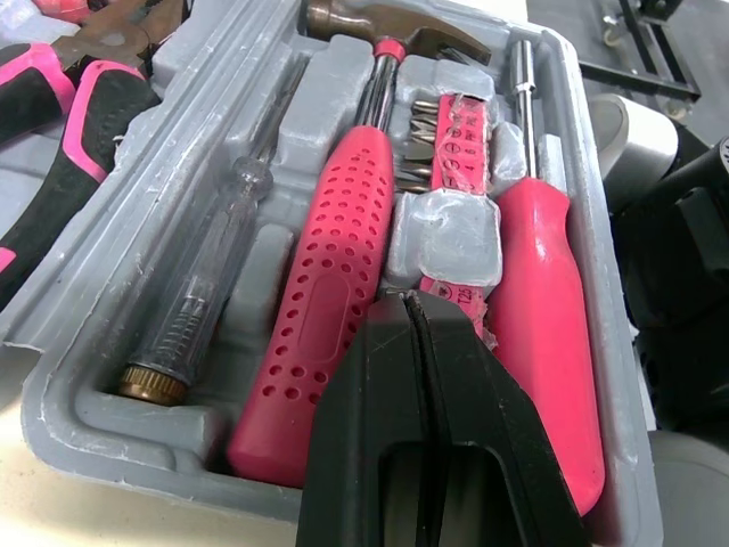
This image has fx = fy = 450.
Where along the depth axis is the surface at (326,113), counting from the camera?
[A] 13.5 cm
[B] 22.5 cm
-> A
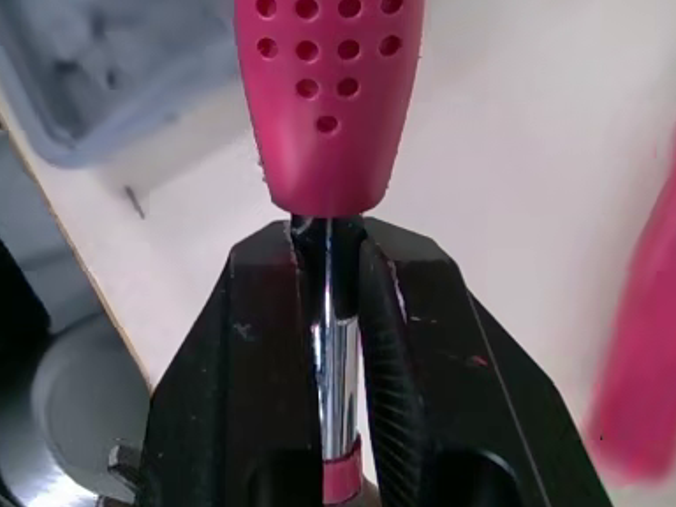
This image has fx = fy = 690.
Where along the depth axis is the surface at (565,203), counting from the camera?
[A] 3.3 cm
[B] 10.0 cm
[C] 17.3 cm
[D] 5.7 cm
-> C
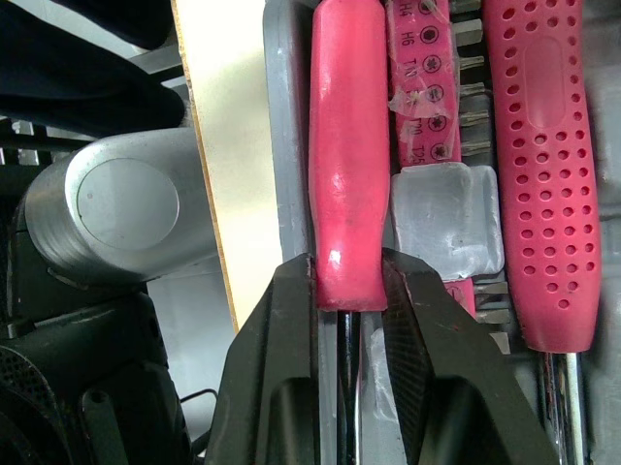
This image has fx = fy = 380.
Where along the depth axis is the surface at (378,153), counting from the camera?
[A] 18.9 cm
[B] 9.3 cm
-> B
